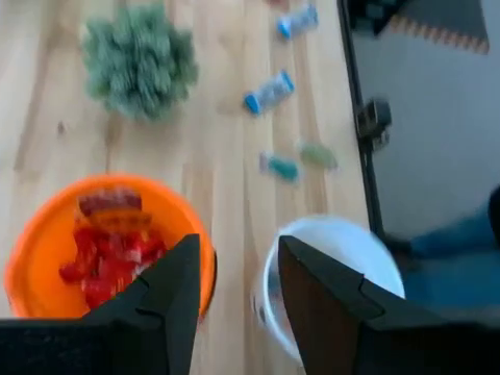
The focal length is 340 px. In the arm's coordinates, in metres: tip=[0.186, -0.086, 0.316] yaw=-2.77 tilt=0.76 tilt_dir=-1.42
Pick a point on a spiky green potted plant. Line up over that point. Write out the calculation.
Spiky green potted plant: at (139, 51)
Spot straight below the gripper: (167, 307)
Error right in the picture ≈ -0.053 m
Error up in the picture ≈ 0.263 m
Picture right, in the arm's axes = (cos(yaw), sin(yaw)) = (cos(-2.77), sin(-2.77)) = (-0.932, -0.363)
Picture up, in the arm's axes = (-sin(yaw), cos(yaw)) = (0.363, -0.932)
Move = error right * picture right + error up * picture up = -0.053 * (-0.932, -0.363) + 0.263 * (0.363, -0.932) = (0.145, -0.226) m
Goal = tip + move = (0.186, -0.086) + (0.145, -0.226) = (0.331, -0.312) m
Distance to move = sqrt(0.145^2 + (-0.226)^2) = 0.269 m
Lined up to begin with (within 0.02 m)? 0.269 >= 0.02, so no
